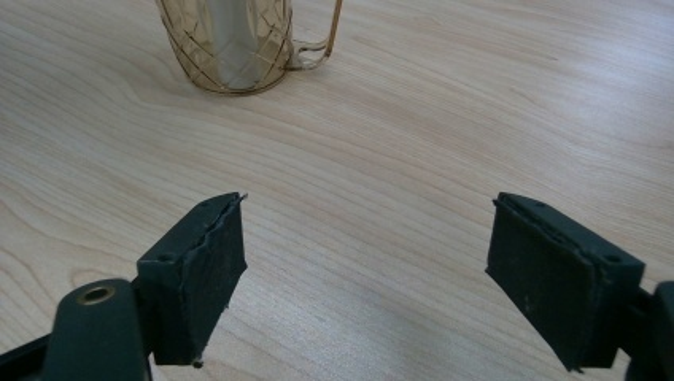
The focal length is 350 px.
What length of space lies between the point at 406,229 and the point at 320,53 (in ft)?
0.428

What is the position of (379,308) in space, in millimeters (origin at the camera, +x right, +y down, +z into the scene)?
(17, 47, 138)

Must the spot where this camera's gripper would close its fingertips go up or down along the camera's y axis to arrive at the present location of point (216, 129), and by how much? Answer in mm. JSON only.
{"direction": "up", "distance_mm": 40}

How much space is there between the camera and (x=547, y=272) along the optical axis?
0.248 ft

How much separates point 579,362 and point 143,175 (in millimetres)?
181

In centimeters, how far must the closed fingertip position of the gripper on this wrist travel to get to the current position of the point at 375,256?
4.6

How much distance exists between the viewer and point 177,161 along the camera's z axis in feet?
0.580

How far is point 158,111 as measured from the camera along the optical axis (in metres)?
0.197

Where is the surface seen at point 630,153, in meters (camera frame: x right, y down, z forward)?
(0.172, -0.022, 0.200)

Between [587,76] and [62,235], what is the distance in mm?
328

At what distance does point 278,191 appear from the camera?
0.169 meters

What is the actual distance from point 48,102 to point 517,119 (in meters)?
0.277

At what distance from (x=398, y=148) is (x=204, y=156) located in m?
0.104

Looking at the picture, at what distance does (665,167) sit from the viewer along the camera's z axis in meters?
0.195

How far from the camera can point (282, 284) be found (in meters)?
0.142

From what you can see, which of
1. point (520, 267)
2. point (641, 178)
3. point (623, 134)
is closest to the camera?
point (520, 267)

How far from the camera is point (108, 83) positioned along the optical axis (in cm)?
21.0

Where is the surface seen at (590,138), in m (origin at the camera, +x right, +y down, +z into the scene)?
(0.152, -0.031, 0.205)

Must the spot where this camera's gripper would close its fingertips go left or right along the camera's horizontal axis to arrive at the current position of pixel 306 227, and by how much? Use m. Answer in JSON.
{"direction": "left", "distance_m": 0.023}

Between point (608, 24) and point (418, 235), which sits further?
point (608, 24)

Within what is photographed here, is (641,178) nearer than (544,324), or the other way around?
(544,324)

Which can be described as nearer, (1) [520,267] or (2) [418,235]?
(1) [520,267]

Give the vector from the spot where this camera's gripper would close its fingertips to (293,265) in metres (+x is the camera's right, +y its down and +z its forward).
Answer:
(-0.027, 0.026, 0.034)

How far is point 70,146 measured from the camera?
17.8 cm

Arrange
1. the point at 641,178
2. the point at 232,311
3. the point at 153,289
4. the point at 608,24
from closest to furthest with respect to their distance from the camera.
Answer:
the point at 153,289
the point at 232,311
the point at 641,178
the point at 608,24

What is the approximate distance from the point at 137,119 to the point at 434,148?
167 mm

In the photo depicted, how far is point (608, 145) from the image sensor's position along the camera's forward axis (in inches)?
8.00
